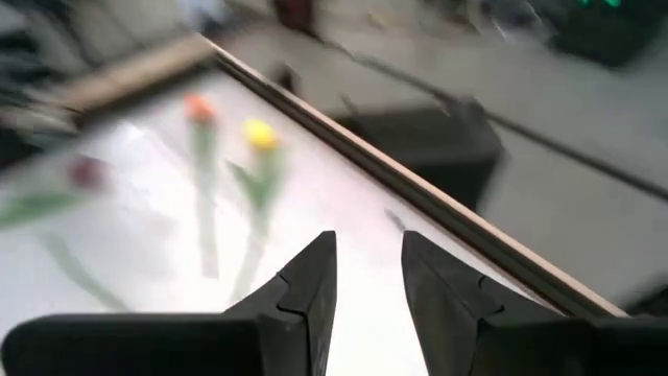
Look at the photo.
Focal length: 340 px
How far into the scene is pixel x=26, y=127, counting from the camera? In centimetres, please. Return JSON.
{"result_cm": 52.7}
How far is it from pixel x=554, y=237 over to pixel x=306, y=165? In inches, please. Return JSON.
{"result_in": 49.9}
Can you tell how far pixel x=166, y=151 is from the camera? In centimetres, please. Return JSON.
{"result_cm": 51.4}
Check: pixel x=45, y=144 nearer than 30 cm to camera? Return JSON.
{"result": false}
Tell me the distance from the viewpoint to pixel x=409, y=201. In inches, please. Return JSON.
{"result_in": 17.3}
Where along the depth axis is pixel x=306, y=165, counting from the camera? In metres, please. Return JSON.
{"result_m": 0.484}
